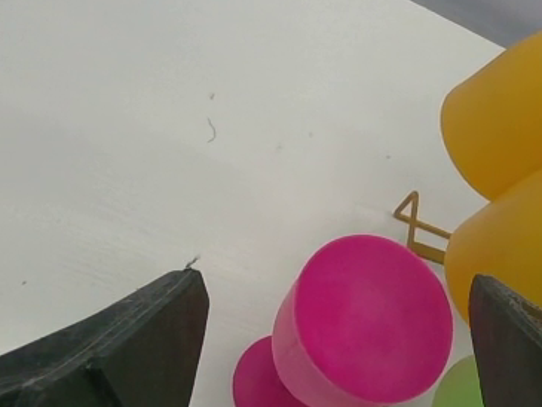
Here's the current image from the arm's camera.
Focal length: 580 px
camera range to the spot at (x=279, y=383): 40.6 cm
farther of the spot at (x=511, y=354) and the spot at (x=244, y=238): the spot at (x=244, y=238)
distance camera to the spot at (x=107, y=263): 42.3 cm
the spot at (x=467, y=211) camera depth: 52.8 cm
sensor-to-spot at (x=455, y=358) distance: 45.2 cm
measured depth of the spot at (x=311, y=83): 55.1 cm
